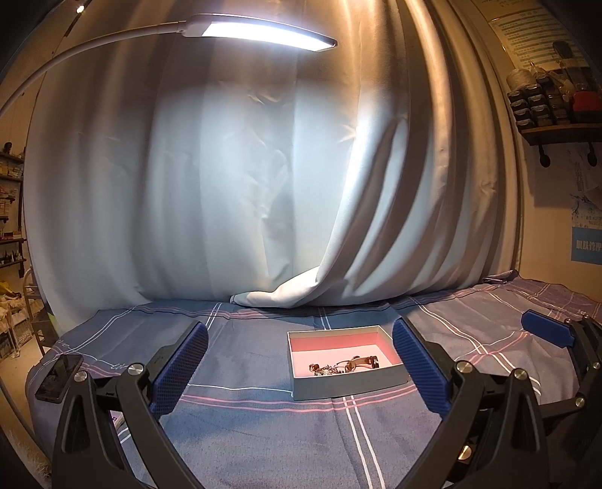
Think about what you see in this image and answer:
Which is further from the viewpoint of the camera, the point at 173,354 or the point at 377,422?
the point at 377,422

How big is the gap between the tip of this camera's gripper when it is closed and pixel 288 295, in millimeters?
435

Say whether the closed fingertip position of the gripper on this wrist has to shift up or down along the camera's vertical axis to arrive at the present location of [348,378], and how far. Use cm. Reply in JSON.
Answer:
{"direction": "down", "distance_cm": 15.4}

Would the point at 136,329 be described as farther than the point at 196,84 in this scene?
Yes

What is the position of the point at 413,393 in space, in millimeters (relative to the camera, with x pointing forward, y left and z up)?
(290, -180, -224)

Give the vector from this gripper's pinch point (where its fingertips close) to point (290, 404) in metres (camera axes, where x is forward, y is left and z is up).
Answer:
(0.161, 0.016, -0.189)

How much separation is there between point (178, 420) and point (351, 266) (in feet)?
1.580

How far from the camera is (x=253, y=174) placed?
1.820ft

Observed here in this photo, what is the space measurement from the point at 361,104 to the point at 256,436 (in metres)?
0.615

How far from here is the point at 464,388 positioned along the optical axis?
5.2 centimetres

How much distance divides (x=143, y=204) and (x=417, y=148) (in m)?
0.732

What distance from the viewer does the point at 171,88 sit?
0.385m

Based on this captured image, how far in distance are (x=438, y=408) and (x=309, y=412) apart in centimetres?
27.8

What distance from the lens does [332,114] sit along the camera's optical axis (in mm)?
485

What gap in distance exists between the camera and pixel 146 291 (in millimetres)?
640

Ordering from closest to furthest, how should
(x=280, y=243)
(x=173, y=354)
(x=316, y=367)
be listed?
(x=173, y=354), (x=316, y=367), (x=280, y=243)

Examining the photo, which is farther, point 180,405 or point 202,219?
point 202,219

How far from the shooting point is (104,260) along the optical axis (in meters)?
0.504

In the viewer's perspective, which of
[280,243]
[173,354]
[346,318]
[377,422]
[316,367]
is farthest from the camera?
[280,243]

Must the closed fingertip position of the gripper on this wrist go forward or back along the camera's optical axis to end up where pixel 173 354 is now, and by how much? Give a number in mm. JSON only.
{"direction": "back", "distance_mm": 51}

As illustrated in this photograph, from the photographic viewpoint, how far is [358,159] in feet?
1.429

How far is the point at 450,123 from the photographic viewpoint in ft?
1.612

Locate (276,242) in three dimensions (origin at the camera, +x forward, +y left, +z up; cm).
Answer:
(64.2, 6.9, 3.2)

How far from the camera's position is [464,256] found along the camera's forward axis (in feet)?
2.182

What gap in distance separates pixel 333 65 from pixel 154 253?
27.75 inches

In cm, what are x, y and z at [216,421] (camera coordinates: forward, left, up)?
(23.9, 11.6, -22.9)

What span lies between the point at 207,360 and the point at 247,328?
15.7 centimetres
